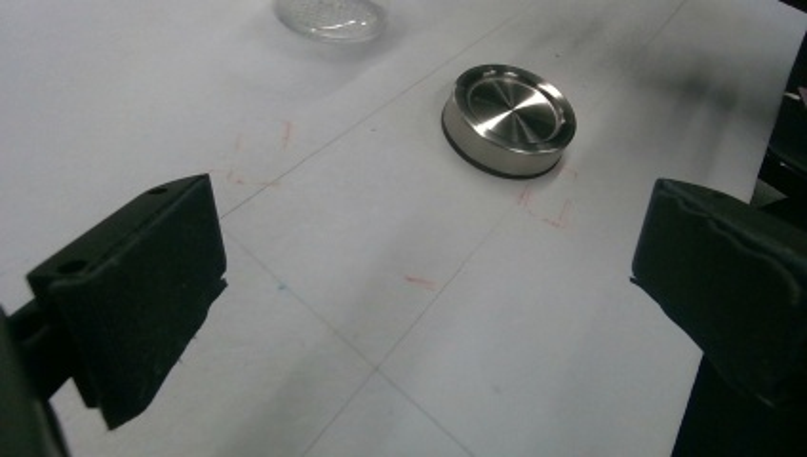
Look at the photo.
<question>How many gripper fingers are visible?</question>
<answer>Two.</answer>
<question>width of the thing at (x=511, y=119) in centimeters? Return JSON.</question>
<answer>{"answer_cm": 6.6}</answer>
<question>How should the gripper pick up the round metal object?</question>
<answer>Grip it gently by opposite sides.</answer>
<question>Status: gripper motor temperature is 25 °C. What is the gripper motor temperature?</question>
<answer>The gripper motor temperature is 25 °C.</answer>
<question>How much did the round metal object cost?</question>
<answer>I can't tell its price from the photo.</answer>
